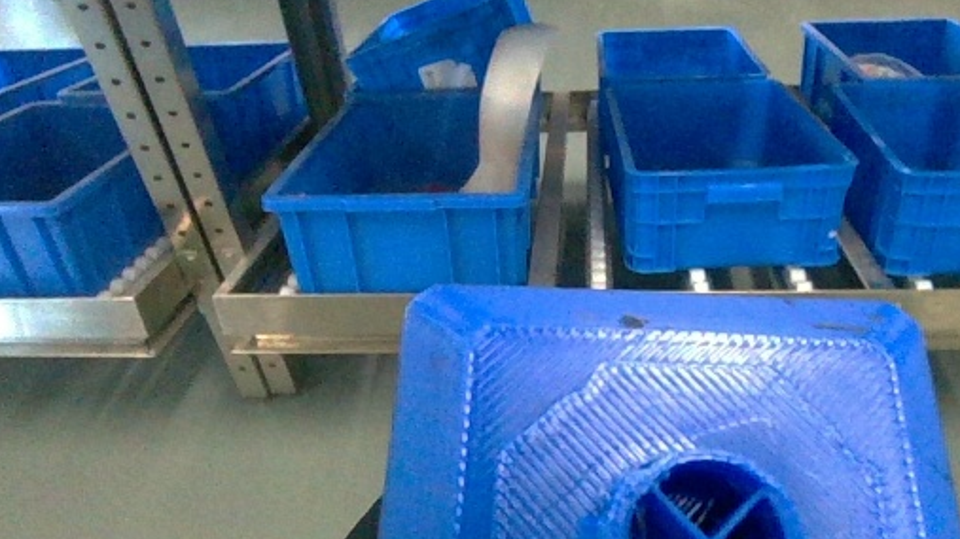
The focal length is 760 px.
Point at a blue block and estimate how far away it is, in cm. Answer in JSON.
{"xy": [671, 513], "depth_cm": 6.5}
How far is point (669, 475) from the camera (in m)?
0.065
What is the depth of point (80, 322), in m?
1.114
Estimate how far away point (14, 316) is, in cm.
111.7
